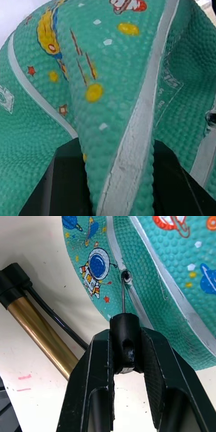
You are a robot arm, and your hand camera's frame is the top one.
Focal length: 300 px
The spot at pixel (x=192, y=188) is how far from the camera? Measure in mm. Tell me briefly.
The range from the camera to the spot at pixel (x=192, y=188) is 64 millimeters.

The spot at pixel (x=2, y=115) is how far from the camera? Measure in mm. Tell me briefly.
The range from the camera to the spot at pixel (x=2, y=115) is 133 millimeters.

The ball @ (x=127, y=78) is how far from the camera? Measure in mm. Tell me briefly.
The range from the camera to the ball @ (x=127, y=78) is 77 millimeters.

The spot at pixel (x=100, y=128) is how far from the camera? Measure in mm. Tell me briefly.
The range from the camera to the spot at pixel (x=100, y=128) is 69 millimeters.

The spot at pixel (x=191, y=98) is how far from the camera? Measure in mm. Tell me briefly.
The range from the camera to the spot at pixel (x=191, y=98) is 120 millimeters.

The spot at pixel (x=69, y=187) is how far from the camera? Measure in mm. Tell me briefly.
The range from the camera to the spot at pixel (x=69, y=187) is 62 millimeters.

